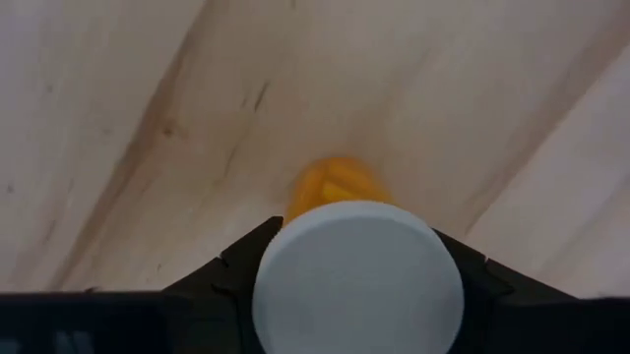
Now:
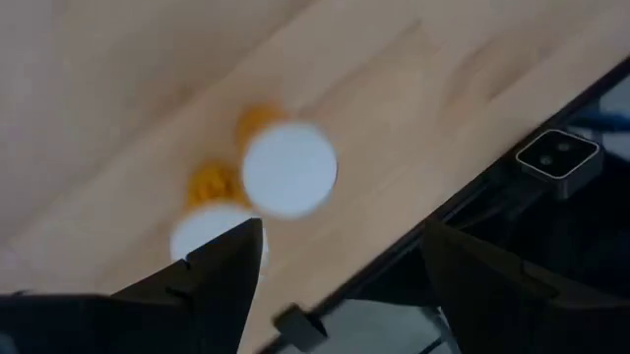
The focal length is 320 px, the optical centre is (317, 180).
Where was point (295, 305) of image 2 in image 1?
out of view
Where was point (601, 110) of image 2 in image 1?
out of view
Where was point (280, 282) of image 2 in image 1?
out of view
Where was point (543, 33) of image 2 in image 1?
out of view
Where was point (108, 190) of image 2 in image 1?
out of view
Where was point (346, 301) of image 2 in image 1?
out of view
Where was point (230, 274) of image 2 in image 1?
on the gripper
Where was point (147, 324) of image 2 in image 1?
on the gripper
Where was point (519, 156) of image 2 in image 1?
out of view
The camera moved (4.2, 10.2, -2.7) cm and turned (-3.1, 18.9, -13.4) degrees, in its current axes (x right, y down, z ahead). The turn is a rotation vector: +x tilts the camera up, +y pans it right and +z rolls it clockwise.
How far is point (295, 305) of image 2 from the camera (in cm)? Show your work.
Match in image 1: out of view, so can't triangulate
Depth by eye ≈ 26.6 cm
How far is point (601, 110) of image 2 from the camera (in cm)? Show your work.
Match in image 1: out of view, so can't triangulate
Depth by eye ≈ 28.4 cm
